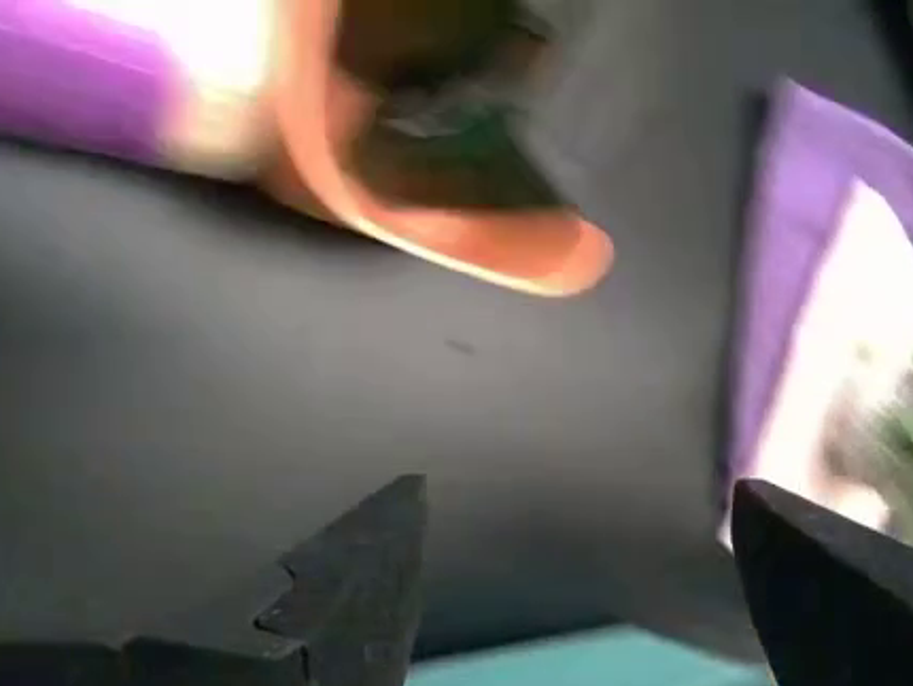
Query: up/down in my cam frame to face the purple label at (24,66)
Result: Camera frame says up.
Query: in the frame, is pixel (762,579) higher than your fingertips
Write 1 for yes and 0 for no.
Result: 0.
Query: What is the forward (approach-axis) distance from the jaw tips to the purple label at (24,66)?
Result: That'd be 0.052 m.
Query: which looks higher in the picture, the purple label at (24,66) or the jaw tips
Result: The purple label at (24,66) is higher in the picture.
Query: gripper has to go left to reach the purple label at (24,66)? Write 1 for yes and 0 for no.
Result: 1
